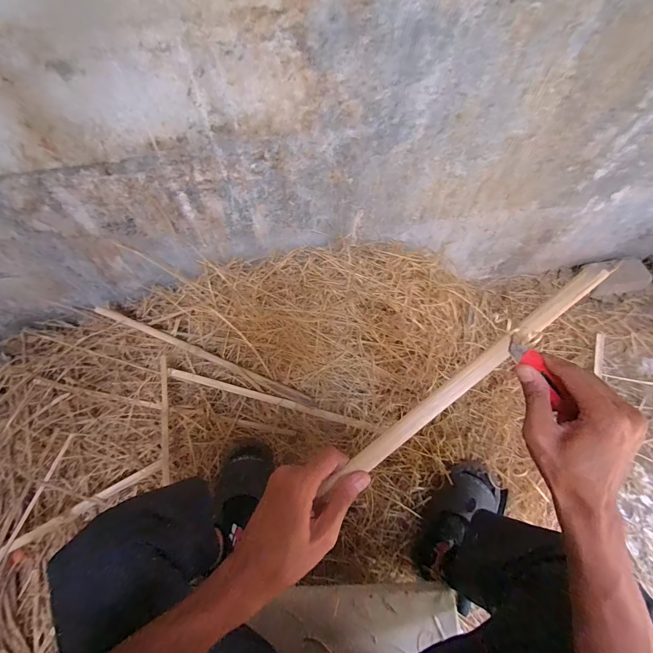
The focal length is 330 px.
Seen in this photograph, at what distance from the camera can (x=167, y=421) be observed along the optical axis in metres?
0.836

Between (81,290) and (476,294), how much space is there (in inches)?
46.80

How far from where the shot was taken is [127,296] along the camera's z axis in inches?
38.91

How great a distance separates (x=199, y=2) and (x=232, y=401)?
787 mm

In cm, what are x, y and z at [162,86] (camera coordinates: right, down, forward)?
(-28.0, -41.1, 55.9)

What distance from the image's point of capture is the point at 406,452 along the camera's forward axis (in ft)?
2.666

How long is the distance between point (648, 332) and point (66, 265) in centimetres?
176.8

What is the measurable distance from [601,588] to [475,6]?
0.765 metres

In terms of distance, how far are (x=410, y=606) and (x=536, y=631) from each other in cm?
24.3

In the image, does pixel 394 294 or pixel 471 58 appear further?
pixel 394 294

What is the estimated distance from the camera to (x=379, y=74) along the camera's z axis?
1.909ft

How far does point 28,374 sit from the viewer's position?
35.85 inches

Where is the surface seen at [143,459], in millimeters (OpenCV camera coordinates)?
(-472, 344, 844)

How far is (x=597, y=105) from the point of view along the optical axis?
0.683 metres

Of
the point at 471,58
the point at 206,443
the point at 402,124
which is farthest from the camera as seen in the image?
the point at 206,443

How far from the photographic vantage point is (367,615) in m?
0.558

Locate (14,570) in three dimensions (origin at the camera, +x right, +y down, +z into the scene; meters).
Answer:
(-0.695, 0.544, 0.729)

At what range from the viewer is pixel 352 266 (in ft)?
2.895

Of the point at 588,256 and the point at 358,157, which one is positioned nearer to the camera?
the point at 358,157

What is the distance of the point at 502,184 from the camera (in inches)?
32.24

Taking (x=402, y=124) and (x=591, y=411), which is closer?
(x=591, y=411)

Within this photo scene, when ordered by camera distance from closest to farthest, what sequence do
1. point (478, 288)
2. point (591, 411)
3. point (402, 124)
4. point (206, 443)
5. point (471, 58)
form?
point (591, 411) → point (471, 58) → point (402, 124) → point (206, 443) → point (478, 288)

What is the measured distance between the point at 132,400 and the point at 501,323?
3.595 ft
